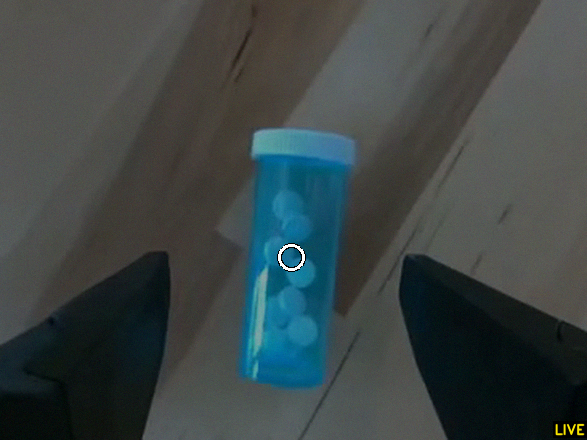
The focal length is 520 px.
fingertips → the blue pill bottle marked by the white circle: 2.5 cm
